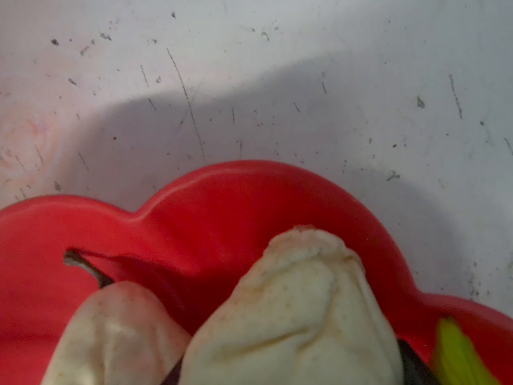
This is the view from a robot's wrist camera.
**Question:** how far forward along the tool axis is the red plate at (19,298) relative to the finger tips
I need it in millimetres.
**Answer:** About 19mm, forward only.

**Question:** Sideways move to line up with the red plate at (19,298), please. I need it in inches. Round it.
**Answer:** 4in to the left.

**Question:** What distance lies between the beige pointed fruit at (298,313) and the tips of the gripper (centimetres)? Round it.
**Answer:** About 3cm from the beige pointed fruit at (298,313).

